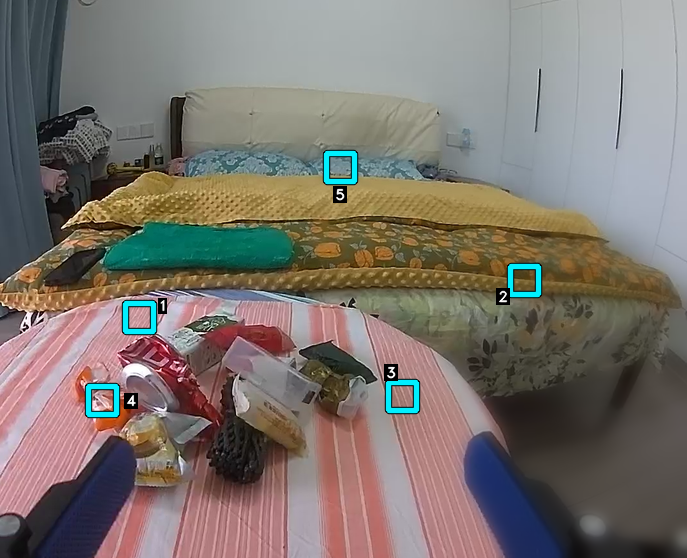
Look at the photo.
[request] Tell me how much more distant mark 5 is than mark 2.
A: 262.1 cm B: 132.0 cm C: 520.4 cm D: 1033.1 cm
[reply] B
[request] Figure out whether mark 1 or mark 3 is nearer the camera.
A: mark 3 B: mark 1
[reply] A
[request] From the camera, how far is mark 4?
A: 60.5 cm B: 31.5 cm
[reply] B
